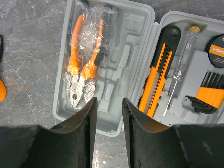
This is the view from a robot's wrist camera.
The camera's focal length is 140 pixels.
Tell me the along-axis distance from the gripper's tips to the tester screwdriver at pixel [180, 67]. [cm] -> Roughly 6 cm.
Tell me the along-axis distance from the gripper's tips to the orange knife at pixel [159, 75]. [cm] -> Roughly 5 cm.
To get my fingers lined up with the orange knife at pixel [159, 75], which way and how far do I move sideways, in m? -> That's 0.07 m right.
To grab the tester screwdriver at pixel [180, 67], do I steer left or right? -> Right, judging by the image.
